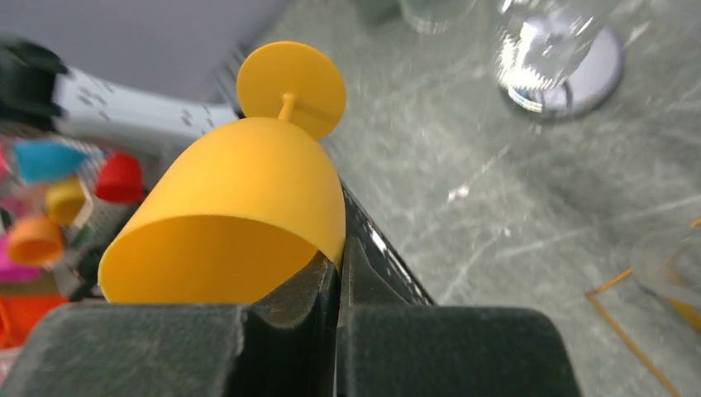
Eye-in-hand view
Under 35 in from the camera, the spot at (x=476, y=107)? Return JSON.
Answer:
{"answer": true}
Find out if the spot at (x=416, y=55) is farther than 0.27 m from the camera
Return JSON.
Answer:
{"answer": true}
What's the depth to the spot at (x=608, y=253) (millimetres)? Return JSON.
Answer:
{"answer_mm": 418}
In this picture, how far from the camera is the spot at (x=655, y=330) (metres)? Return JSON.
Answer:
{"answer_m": 0.387}
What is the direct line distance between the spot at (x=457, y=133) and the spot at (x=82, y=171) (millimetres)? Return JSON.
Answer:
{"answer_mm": 721}
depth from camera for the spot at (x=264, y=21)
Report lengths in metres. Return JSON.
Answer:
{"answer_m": 0.734}
